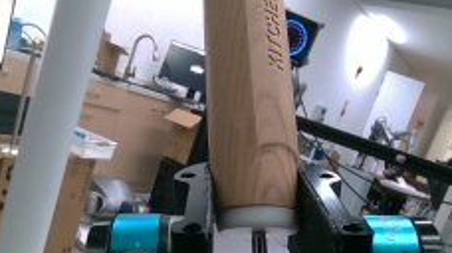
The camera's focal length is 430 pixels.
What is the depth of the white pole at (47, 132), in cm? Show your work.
True size ≈ 1.8 cm
Opposite edges: (24, 126), (72, 139)
Size in pixels = √((72 - 24)² + (139 - 126)²) = 50 px
Depth = focal length × true size / size in pixels = 430 × 1.8 / 50 = 15.5 cm
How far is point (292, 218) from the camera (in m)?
0.103
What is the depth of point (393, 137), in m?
5.353
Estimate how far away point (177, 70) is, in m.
3.413
